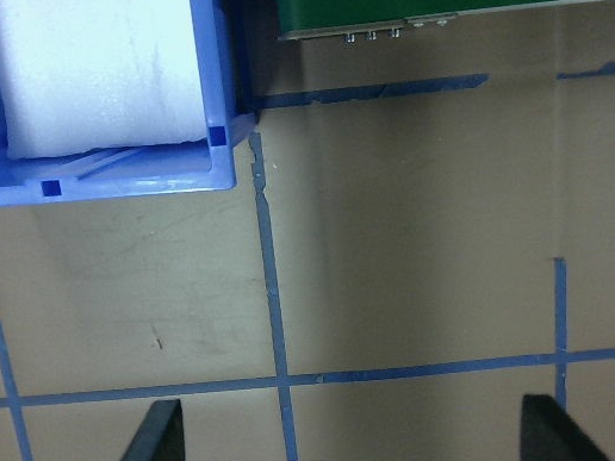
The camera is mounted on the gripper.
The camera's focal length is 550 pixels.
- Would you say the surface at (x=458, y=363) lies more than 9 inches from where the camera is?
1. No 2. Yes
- 2
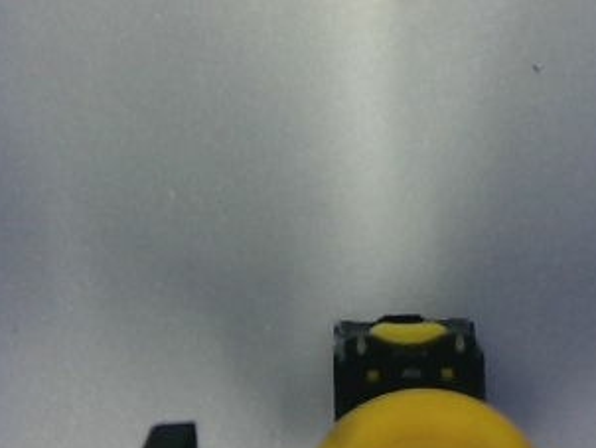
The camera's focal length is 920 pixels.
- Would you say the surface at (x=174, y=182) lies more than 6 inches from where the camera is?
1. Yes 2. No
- 1
